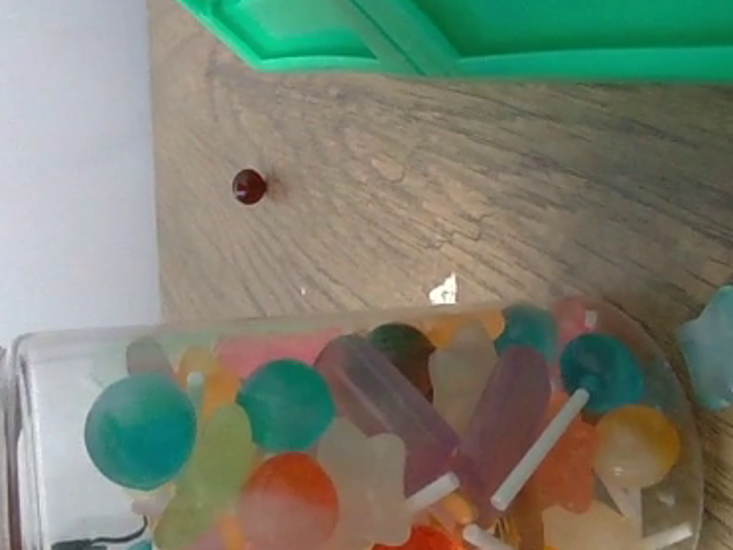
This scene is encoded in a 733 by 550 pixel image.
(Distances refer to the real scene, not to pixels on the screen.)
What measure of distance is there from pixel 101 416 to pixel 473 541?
0.055 metres

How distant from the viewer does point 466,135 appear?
0.194 metres

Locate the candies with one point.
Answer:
(379, 483)

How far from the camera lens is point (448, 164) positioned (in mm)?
204

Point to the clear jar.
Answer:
(64, 385)

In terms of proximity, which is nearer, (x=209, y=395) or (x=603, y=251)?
(x=209, y=395)

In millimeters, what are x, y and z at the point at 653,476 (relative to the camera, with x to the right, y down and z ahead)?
(47, 33, 120)

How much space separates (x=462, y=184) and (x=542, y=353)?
0.079 meters

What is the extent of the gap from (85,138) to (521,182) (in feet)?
1.949

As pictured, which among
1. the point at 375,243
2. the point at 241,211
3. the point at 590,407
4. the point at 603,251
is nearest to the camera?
the point at 590,407

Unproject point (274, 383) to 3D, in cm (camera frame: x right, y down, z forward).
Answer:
(-1.3, 1.6, 11.2)

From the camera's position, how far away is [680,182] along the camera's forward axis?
0.130 metres

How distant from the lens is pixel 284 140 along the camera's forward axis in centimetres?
33.1

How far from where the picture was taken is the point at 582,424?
12.0cm

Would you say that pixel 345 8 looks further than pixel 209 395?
Yes

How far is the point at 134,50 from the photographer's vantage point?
2.238 ft

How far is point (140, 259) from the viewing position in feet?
2.444

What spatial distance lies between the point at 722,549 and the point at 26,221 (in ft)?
2.225

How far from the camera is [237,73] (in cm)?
39.3

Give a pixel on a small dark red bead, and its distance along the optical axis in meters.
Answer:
[249,186], 0.358 meters
